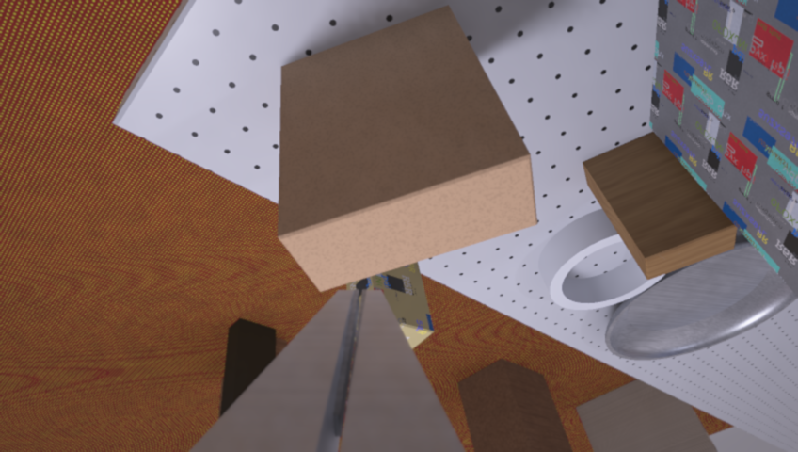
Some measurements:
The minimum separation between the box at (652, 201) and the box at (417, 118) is 10.7 cm.
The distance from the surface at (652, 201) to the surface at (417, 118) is 16.1 cm.
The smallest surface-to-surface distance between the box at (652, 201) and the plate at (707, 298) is 11.6 cm.
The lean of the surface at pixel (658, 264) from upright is 90°.
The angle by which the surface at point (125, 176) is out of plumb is 90°.
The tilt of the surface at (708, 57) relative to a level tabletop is 90°.
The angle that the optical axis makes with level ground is 42°.
